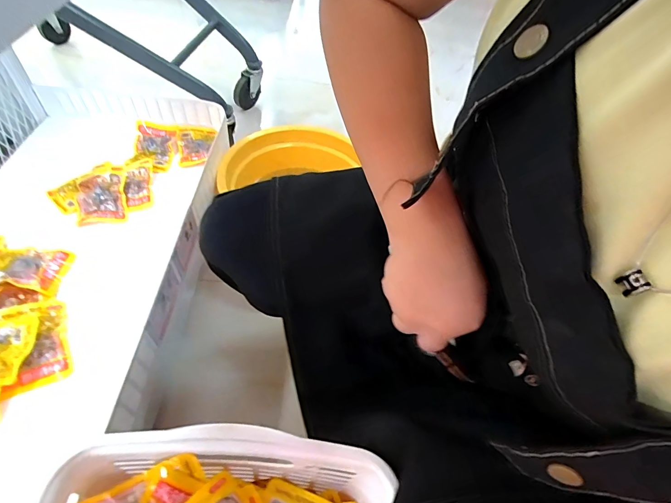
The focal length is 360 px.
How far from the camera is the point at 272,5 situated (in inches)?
55.49

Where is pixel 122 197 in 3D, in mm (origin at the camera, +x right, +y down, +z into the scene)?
(-372, -94, 624)

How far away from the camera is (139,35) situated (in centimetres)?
122.0

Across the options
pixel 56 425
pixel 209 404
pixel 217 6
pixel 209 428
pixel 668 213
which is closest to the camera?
pixel 668 213

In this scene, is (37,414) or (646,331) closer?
(646,331)

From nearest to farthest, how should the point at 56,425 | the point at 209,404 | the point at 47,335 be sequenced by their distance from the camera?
the point at 56,425 → the point at 47,335 → the point at 209,404

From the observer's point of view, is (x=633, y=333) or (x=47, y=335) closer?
(x=633, y=333)

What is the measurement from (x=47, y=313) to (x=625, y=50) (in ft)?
2.08

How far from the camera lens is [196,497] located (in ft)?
1.06

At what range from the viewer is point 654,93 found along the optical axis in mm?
128

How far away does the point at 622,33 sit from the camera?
0.14 m

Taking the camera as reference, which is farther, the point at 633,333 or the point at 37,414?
the point at 37,414

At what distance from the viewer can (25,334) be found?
17.72 inches

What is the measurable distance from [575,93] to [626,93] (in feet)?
0.06

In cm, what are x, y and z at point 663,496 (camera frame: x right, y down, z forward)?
(13.8, 10.3, 15.6)

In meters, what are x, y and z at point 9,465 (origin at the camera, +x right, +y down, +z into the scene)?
(-0.360, 0.237, 0.394)

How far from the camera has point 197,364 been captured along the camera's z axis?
0.59 m

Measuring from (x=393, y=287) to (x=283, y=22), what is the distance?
1400 mm

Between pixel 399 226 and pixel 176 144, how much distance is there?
0.62m

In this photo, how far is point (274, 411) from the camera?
56.9 centimetres

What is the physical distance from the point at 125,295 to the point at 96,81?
925mm

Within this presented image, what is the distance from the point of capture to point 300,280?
0.41m

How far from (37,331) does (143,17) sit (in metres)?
1.15
